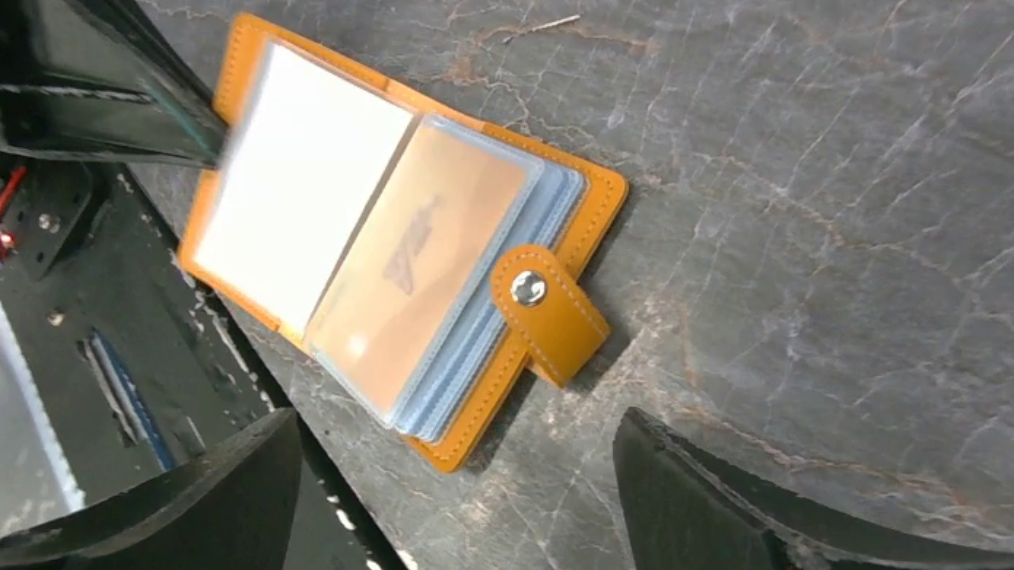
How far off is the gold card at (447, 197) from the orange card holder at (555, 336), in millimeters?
63 millimeters.

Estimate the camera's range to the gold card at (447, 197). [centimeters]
20.4 centimeters.

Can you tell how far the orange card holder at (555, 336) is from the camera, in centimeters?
17.3 centimeters.

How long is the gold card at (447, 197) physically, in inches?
3.4 inches.

